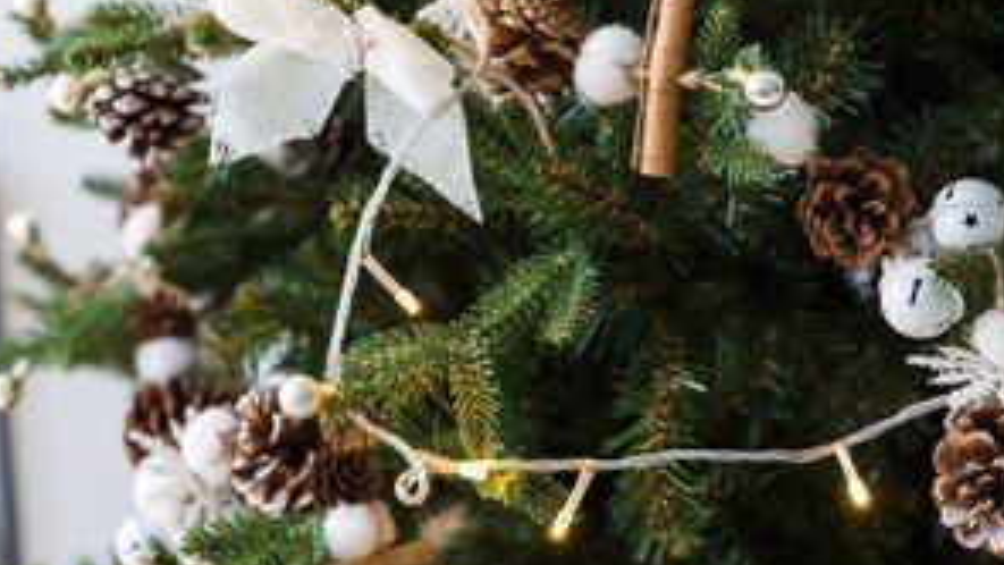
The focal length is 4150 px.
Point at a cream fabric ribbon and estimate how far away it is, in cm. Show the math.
Location: (325, 66)
Edges: (209, 1), (471, 161)
Span in the image = sqrt((471 - 209)**2 + (161 - 1)**2) = 307 px
Physical span ~ 8.9 cm
Distance = focal length * physical span / span in the image = 4150 * 8.9 / 307 = 120.3 cm
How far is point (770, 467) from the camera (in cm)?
126.5
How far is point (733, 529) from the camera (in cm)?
127.7
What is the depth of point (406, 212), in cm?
125.2
